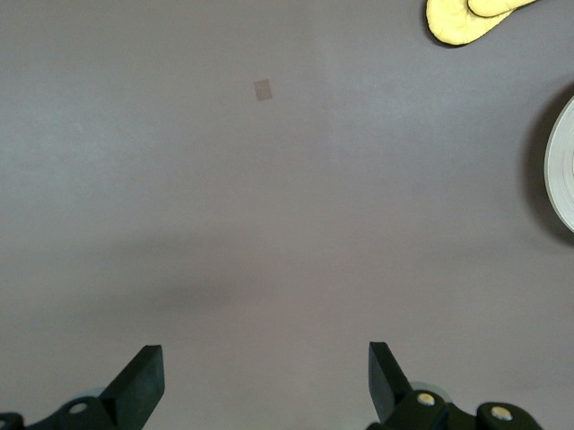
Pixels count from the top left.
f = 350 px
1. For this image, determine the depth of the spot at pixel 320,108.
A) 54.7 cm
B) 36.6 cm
A) 54.7 cm
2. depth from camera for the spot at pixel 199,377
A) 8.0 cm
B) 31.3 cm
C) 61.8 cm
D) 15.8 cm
C) 61.8 cm
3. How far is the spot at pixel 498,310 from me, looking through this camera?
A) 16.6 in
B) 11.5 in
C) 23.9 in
C) 23.9 in
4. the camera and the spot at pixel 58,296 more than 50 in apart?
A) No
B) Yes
A) No
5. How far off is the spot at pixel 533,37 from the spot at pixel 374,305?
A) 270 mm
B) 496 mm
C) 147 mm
B) 496 mm
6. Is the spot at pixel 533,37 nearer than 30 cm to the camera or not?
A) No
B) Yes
A) No
